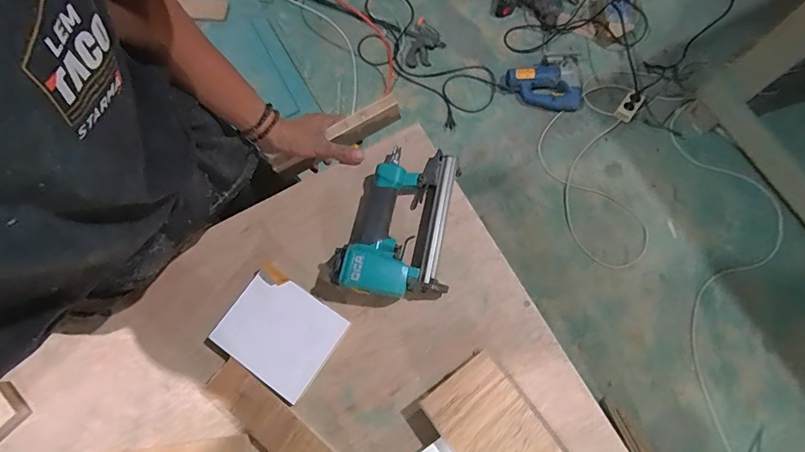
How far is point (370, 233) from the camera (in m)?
0.526
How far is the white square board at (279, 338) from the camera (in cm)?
52.8
